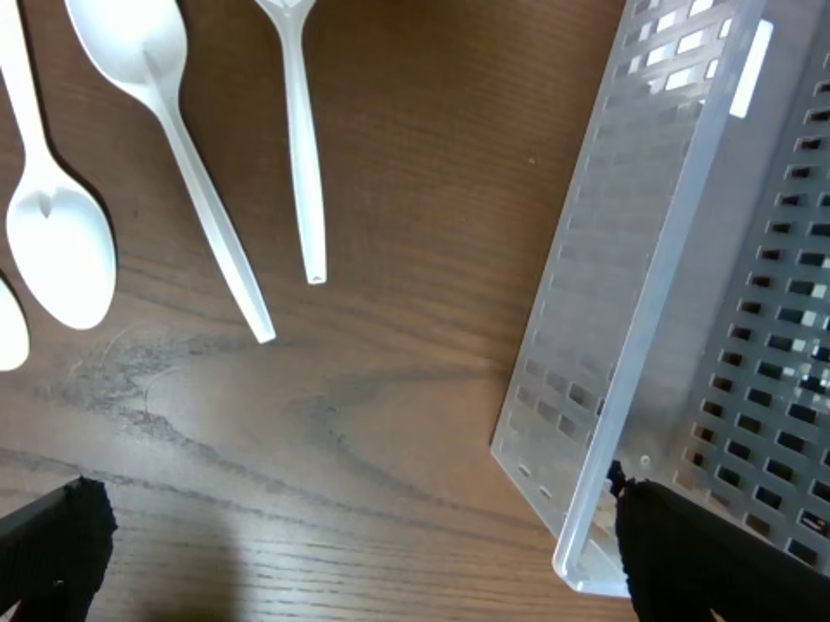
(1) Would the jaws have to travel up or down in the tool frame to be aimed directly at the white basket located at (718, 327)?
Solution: In gripper coordinates, pointing straight at the white basket located at (718, 327) requires the gripper to move down.
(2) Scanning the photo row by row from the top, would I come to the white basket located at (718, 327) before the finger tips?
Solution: Yes.
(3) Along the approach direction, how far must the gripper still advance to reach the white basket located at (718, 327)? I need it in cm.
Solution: The white basket located at (718, 327) is 18.5 cm ahead.
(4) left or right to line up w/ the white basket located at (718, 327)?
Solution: Confirmed: right.
